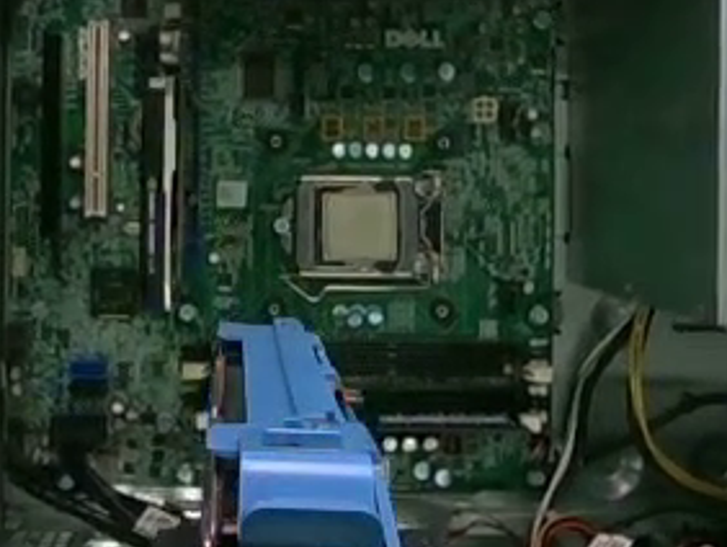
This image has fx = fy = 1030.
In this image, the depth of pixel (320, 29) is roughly 454 millimetres.
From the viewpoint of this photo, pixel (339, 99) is 457 millimetres away.
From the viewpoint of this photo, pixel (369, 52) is 457 millimetres away.
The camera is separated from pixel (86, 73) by 440 millimetres.
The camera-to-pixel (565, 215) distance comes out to 480 millimetres.
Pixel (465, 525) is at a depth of 481 millimetres.
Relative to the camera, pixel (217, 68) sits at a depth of 450 millimetres.
